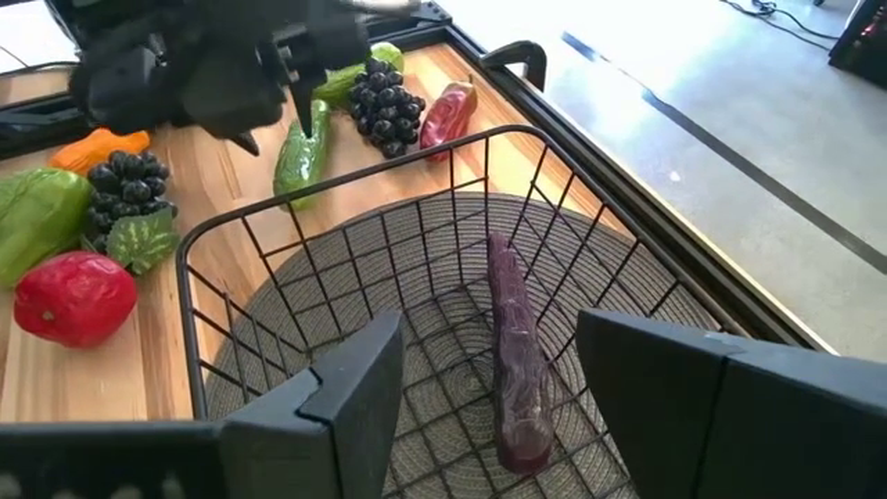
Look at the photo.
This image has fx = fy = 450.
How far apart are the jaw tips and the green cucumber near x=300, y=160? I need it in mm. 370 millimetres.
Relative to the gripper, is the green pepper near x=45, y=193 on the left? Yes.
What lateral correction lines the TCP up with the basket near x=275, y=304? I need it in mm. 149 millimetres to the left.
Forward gap along the gripper's axis between gripper tips and the basket near x=275, y=304? I need it in mm. 217 millimetres.
Approach-axis distance from fingertips to the green pepper near x=45, y=193, please. I need it in mm. 253 millimetres.
